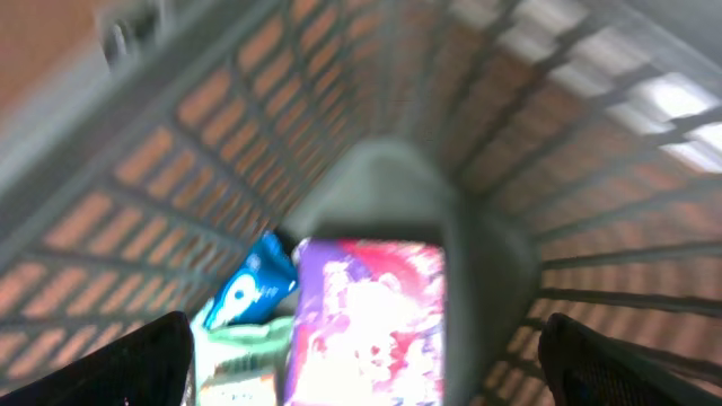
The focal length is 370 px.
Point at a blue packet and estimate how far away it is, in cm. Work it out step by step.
Pixel: (262, 283)
Edge pixels: (232, 276), (275, 308)
Size in pixels = √((275 - 232)² + (308 - 276)²) = 54 px
Actual size ≈ 4.5 cm
Depth = focal length · actual size / size in pixels = 370 · 4.5 / 54 = 30.8 cm
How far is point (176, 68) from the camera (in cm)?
14.2
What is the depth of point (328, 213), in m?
0.36
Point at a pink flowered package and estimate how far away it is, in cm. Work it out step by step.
Pixel: (367, 360)
Edge pixels: (296, 322), (444, 325)
Size in pixels = √((444 - 296)² + (325 - 322)²) = 148 px
Actual size ≈ 11.8 cm
Depth = focal length · actual size / size in pixels = 370 · 11.8 / 148 = 29.5 cm
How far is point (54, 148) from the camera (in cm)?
11.8
